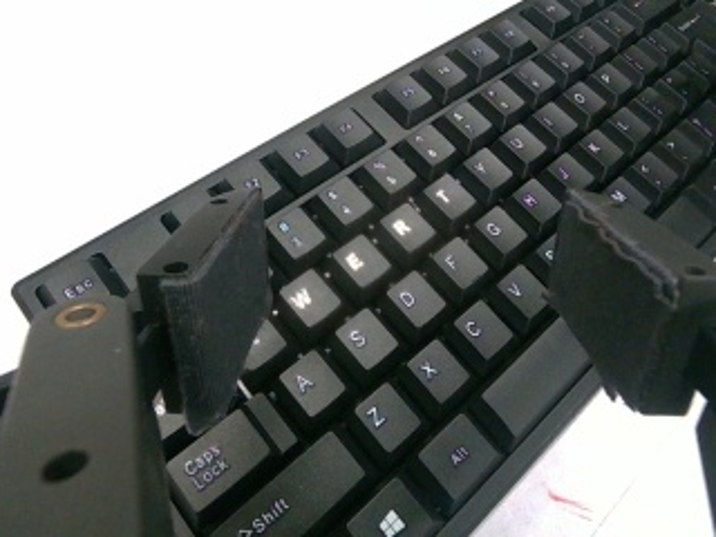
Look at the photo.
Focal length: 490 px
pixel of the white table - (106, 101)
